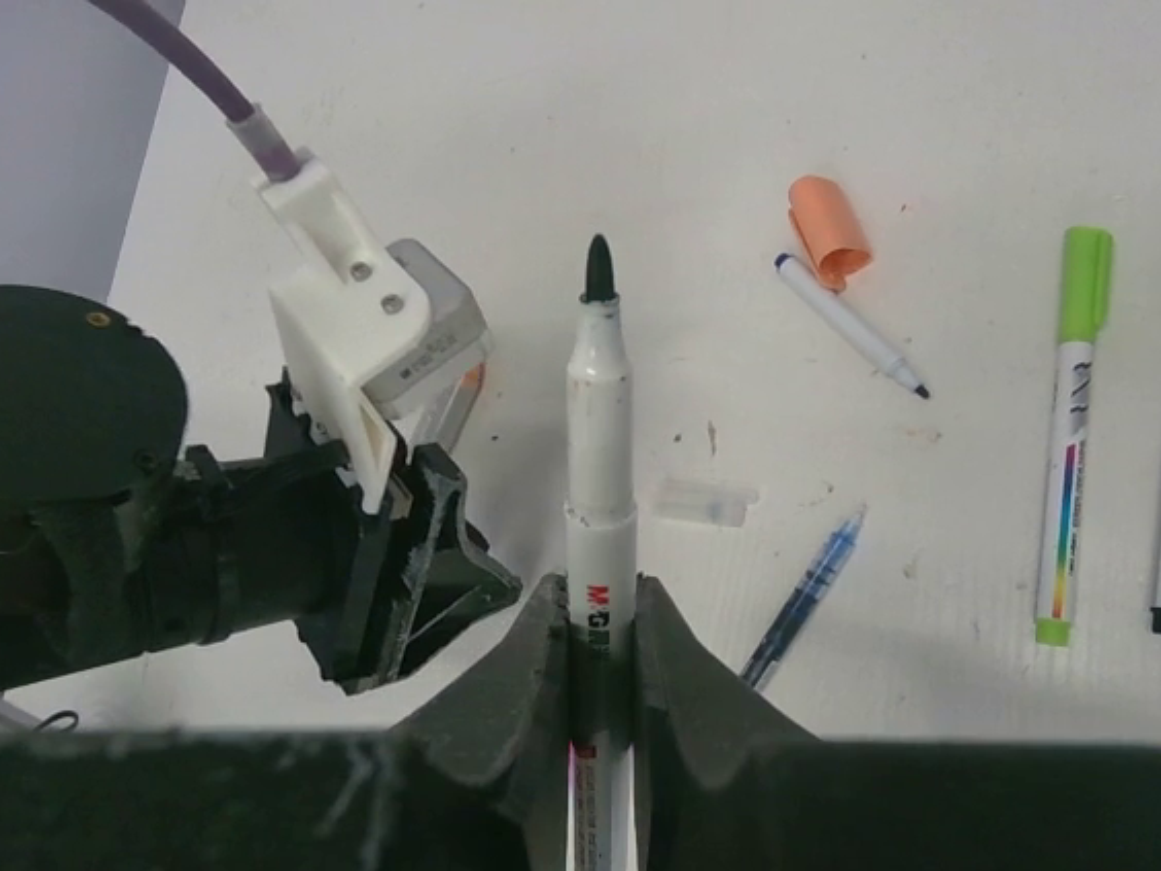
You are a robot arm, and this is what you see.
Were the photo printed and hung upside down on a wall, which of the orange cap @ (826, 225) or the blue pen @ (822, 571) would be seen nearer the ceiling? Answer: the blue pen
Would a gripper entering from the right border of the photo reach the orange cap @ (826, 225) sooner than one entering from the left border? Answer: yes
If the photo were flipped vertically, which side would the blue pen @ (822, 571) be on, left or right? Answer: right
Which of the blue pen @ (822, 571) or the white-barrelled pen @ (597, 515) could be slid left, as the camera sees it, without getting any closer to the other? Answer: the white-barrelled pen
A point one quarter of the way from the white-barrelled pen @ (597, 515) toward the orange cap @ (826, 225) lies on which side of the white-barrelled pen @ (597, 515), right or left? Answer: right
